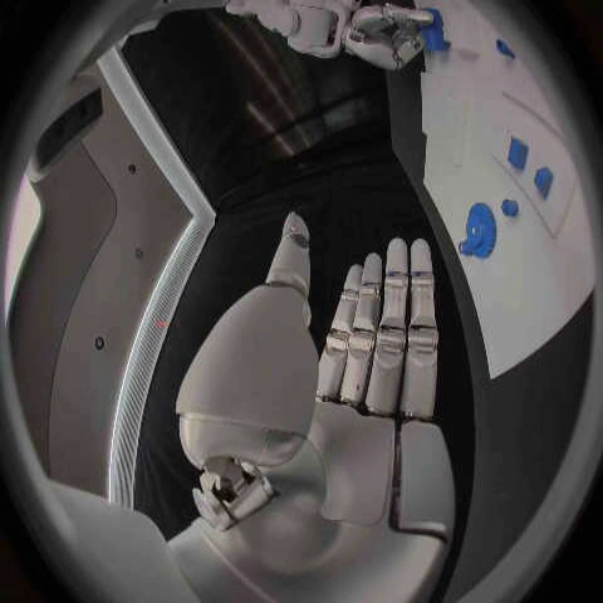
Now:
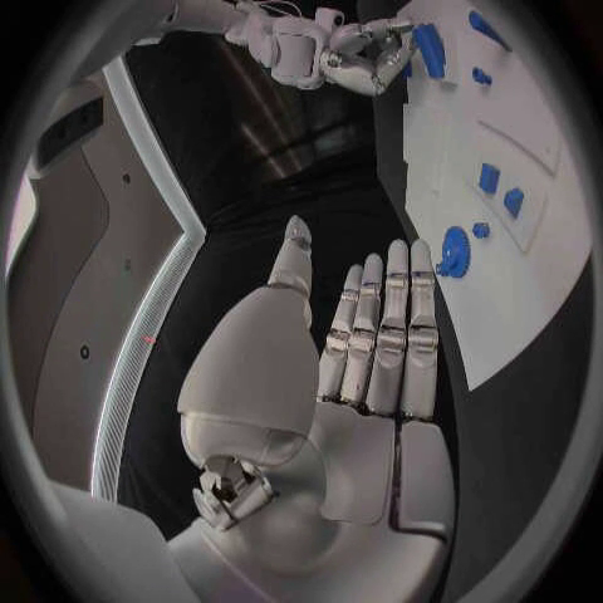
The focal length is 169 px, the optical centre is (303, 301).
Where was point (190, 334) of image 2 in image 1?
[202, 318]
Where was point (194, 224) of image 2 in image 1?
[203, 207]
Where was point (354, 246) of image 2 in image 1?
[368, 224]
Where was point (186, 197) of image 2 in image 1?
[194, 182]
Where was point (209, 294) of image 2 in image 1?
[220, 277]
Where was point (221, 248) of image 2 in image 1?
[231, 229]
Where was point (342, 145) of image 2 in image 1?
[353, 119]
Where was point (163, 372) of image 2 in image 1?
[177, 356]
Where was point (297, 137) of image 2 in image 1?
[305, 113]
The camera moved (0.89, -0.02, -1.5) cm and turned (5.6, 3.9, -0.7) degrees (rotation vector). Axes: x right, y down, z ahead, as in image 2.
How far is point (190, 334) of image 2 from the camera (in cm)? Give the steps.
Match in image 1: (202, 318)
Lens distortion: too large to triangulate
Depth ~ 102.0 cm
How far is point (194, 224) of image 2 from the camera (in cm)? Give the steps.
Match in image 1: (203, 207)
Lens distortion: too large to triangulate
Depth ~ 147.1 cm
